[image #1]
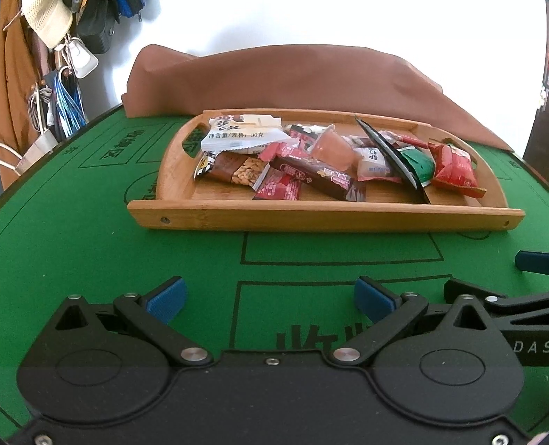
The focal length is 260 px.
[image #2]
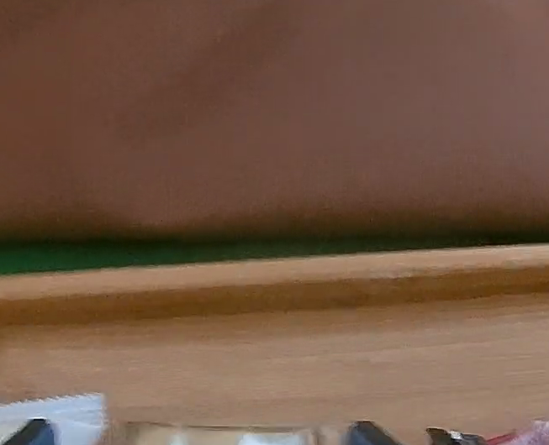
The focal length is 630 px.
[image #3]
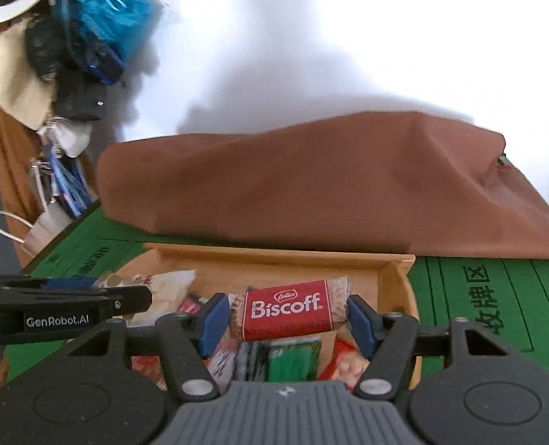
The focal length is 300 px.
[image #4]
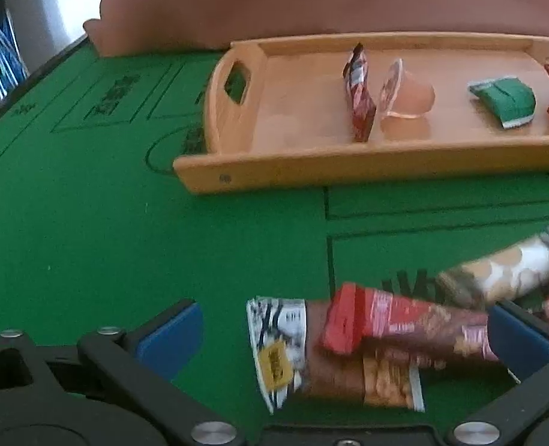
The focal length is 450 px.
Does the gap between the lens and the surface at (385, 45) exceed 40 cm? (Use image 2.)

No.

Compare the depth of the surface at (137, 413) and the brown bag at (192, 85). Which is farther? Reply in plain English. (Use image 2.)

Between the surface at (137, 413) and the brown bag at (192, 85), the one lying at greater depth is the brown bag at (192, 85).

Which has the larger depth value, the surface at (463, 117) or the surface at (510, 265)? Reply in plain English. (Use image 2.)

As for the surface at (463, 117) and the surface at (510, 265), the farther away is the surface at (463, 117).

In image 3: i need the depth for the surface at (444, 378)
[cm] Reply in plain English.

From the look of it, the surface at (444, 378) is 5.3 cm from the camera.

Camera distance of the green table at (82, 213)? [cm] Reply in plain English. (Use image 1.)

Seen from the camera, the green table at (82, 213) lies at a depth of 21.5 cm.

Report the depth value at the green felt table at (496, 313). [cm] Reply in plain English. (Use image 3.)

Along the camera's viewing axis, the green felt table at (496, 313) is 25.6 cm out.

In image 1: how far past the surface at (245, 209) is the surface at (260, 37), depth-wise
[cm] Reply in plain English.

Along the optical axis, the surface at (260, 37) lies beyond the surface at (245, 209) by 54.3 cm.

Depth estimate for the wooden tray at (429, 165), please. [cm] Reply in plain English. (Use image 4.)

The wooden tray at (429, 165) is at a depth of 26.4 cm.

